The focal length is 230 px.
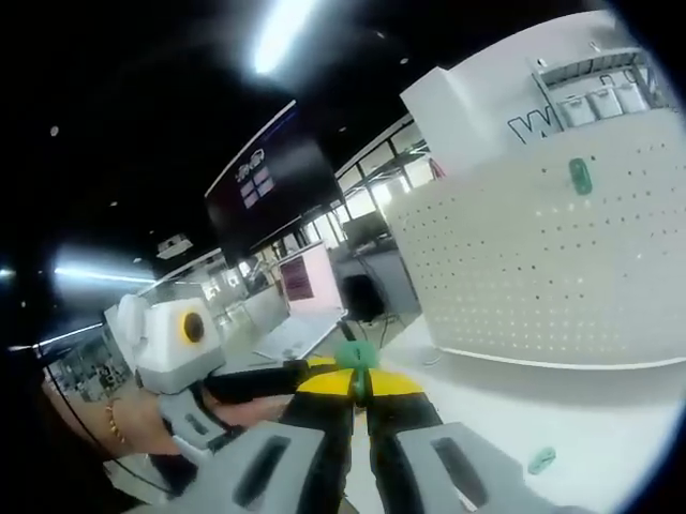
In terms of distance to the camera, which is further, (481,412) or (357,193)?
(357,193)

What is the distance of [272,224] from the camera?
66.2 cm

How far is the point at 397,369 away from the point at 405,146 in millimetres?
3948

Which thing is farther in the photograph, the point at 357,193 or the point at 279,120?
the point at 357,193

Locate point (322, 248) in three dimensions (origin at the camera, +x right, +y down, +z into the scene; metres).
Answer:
(-0.114, -0.044, 0.717)

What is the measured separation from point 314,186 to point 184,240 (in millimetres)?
5365

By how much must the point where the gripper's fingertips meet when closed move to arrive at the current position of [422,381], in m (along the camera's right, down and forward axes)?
(0.128, 0.201, 0.299)

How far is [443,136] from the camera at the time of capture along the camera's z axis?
2.30 meters

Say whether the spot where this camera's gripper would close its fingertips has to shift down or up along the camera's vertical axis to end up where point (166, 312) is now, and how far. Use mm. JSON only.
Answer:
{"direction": "up", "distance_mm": 22}

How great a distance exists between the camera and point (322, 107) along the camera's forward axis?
7.863 ft

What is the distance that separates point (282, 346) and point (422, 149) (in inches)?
147.17

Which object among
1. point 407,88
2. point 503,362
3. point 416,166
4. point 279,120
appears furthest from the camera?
point 416,166

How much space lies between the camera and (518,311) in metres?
0.30

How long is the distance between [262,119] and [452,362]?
3025 mm

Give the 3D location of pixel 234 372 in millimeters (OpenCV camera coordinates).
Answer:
(-104, 92, 154)

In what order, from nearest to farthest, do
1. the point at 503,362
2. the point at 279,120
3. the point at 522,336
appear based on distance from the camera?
the point at 522,336 < the point at 503,362 < the point at 279,120

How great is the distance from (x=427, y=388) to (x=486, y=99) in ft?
9.53

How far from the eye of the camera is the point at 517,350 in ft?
1.06

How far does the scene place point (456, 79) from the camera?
188.9 cm

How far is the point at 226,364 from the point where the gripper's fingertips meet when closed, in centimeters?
14.0

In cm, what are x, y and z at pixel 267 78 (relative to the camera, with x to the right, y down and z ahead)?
(-91.7, -186.7, 158.7)

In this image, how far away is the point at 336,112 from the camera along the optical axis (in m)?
2.62

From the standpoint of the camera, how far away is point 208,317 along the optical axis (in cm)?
15.1

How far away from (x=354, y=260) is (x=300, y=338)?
229.5 centimetres

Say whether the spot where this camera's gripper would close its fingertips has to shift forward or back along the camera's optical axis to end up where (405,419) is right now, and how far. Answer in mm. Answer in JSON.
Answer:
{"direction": "back", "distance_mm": 66}

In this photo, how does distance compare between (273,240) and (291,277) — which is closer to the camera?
(273,240)

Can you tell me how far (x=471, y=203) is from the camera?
0.994ft
